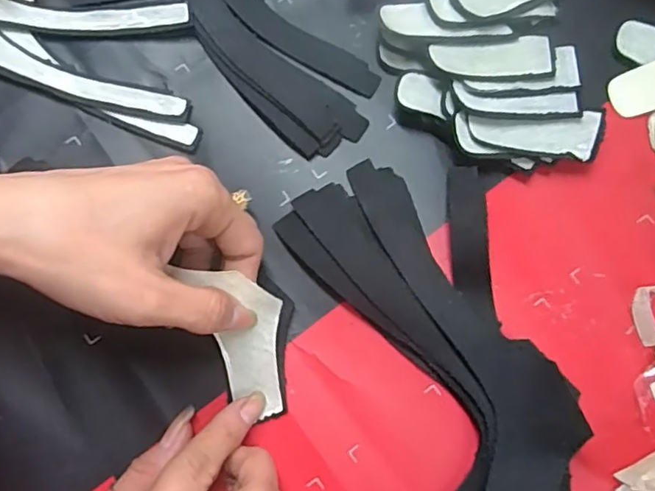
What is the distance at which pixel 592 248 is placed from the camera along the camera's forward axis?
0.29 meters

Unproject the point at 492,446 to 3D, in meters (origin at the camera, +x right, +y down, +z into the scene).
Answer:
(0.076, 0.092, 0.256)

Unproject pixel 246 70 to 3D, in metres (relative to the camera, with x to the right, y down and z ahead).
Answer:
(-0.043, -0.094, 0.303)

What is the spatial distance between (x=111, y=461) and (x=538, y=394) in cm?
20.1

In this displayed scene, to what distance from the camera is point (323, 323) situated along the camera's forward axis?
0.935 ft

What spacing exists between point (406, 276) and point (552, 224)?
0.09 m

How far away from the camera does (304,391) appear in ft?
0.91

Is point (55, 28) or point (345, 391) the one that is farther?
point (55, 28)

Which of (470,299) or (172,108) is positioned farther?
(172,108)

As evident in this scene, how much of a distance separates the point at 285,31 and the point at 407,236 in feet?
0.45

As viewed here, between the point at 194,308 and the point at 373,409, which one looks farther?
the point at 373,409

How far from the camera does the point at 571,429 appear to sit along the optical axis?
0.809 ft

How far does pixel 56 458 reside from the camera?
0.27 m

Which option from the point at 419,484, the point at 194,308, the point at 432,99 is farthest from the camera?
the point at 432,99

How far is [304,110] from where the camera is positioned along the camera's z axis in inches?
11.74

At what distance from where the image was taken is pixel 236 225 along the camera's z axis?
25.2 centimetres

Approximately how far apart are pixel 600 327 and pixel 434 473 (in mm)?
110

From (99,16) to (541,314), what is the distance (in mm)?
289

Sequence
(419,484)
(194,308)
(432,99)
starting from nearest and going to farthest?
1. (194,308)
2. (419,484)
3. (432,99)

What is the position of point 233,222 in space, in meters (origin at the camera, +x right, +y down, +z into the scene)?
(-0.041, -0.010, 0.251)

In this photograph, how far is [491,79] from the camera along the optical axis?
0.29 m

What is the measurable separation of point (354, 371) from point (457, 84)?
0.15 meters

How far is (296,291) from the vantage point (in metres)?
0.29
